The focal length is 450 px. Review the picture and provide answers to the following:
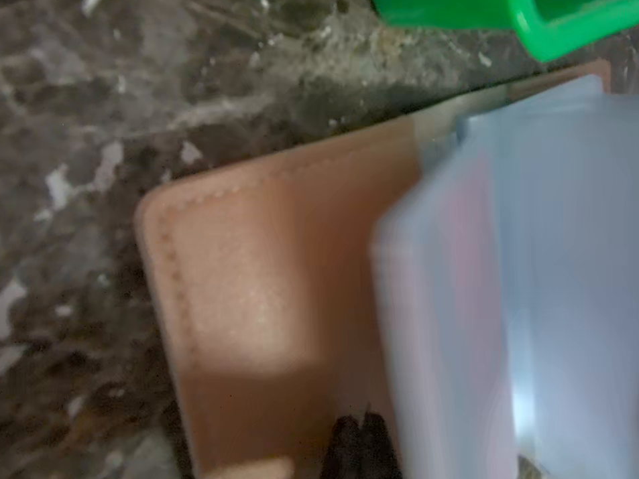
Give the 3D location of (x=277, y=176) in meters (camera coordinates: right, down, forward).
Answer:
(-0.008, -0.011, 0.084)

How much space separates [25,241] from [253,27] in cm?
4.7

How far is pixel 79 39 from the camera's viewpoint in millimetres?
65

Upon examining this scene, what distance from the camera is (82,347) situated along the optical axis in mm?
74

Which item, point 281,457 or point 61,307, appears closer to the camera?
point 61,307

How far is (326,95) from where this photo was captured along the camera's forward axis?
9.0 centimetres

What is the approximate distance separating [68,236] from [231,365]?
34 mm

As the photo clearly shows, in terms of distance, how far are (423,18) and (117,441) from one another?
0.086m

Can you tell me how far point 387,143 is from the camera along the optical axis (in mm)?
97

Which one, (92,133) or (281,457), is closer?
(92,133)

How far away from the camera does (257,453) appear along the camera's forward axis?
92mm

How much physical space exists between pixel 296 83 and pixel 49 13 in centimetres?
4.0

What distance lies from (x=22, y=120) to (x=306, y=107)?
46 millimetres

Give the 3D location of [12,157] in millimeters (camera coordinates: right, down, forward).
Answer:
(-41, -11, 64)

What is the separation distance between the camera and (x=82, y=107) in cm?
6.7

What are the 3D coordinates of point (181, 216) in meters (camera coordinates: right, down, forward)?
(-0.022, -0.004, 0.077)

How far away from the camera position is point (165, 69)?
0.072m

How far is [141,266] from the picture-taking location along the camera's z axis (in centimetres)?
7.7

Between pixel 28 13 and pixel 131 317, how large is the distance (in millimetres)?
44

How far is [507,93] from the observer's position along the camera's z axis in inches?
4.85
